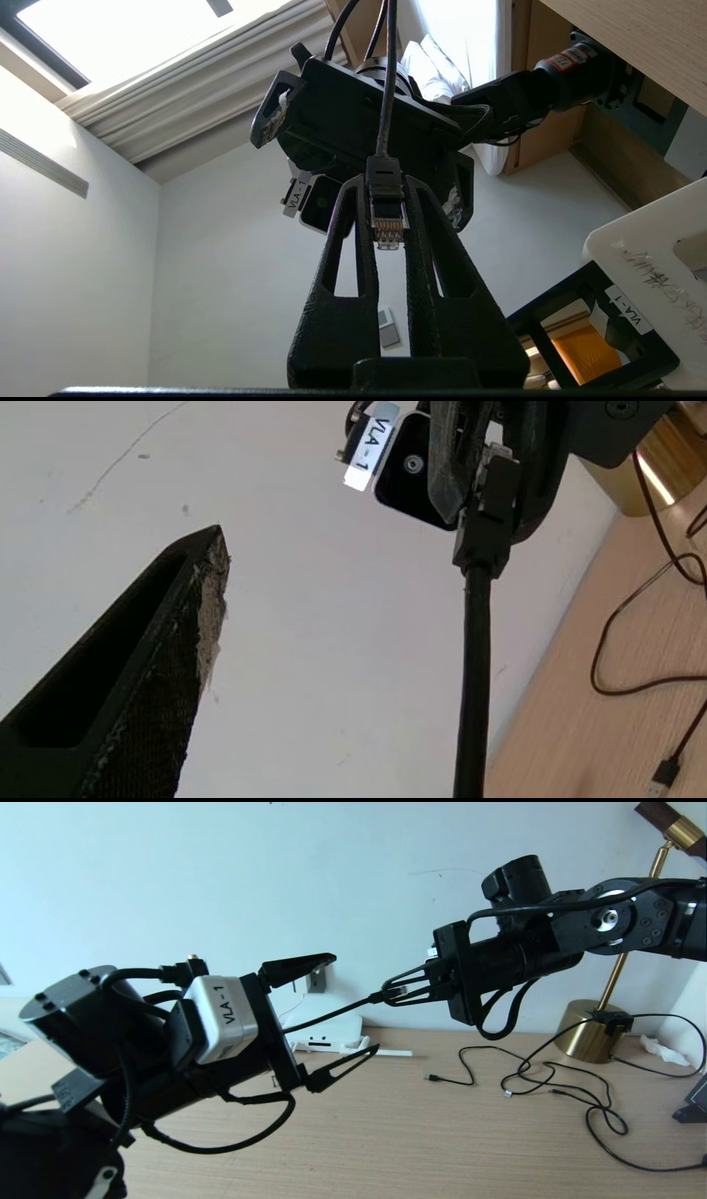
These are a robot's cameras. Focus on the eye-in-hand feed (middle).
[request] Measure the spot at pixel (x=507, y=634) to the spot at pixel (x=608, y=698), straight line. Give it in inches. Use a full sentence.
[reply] The real-world distance between the spot at pixel (x=507, y=634) and the spot at pixel (x=608, y=698) is approximately 5.0 inches.
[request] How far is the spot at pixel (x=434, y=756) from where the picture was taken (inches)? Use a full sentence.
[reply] The spot at pixel (x=434, y=756) lies at roughly 22.4 inches from the camera.
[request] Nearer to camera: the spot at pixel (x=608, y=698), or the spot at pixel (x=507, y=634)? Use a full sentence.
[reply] In this photo, of the spot at pixel (x=608, y=698) and the spot at pixel (x=507, y=634), the one closer to the camera is the spot at pixel (x=608, y=698).
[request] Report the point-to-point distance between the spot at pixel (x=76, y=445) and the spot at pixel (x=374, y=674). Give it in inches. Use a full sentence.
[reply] The spot at pixel (x=76, y=445) and the spot at pixel (x=374, y=674) sit about 10.7 inches from each other.
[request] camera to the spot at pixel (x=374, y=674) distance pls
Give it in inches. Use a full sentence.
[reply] The camera is separated from the spot at pixel (x=374, y=674) by 21.7 inches.
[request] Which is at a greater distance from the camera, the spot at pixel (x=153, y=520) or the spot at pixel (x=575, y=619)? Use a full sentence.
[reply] Depth comparison of the spot at pixel (x=153, y=520) and the spot at pixel (x=575, y=619): the farther is the spot at pixel (x=575, y=619).
